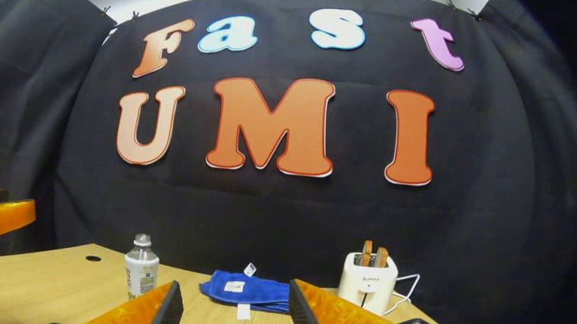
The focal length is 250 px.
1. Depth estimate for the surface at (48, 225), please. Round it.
~57 centimeters
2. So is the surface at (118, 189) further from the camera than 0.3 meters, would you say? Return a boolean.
true
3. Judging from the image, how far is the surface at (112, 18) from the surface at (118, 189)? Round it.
~121 centimeters
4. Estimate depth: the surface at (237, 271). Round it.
~62 centimeters
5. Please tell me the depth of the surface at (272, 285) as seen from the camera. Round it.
~55 centimeters
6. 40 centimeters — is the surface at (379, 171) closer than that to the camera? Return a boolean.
false
